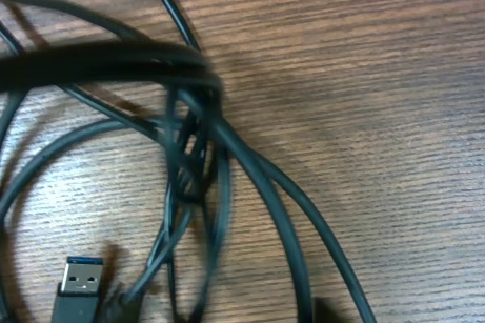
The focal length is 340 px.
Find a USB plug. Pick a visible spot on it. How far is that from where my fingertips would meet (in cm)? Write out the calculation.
Where the fingertips would meet: pixel (230, 312), depth ≈ 9.5 cm
USB plug: pixel (77, 300), depth ≈ 12.5 cm
Forward = object depth − fingertip depth = 12.5 − 9.5 = 3.0 cm
Right of the fingertips ≈ -5.7 cm
Down from the fingertips ≈ 0.7 cm
Straight-line distance = √(forward² + right² + down²) = √(3.0² + (-5.7)² + 0.7²) = 6.5 cm
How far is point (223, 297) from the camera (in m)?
0.128
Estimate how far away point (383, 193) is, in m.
0.120
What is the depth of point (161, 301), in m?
0.130
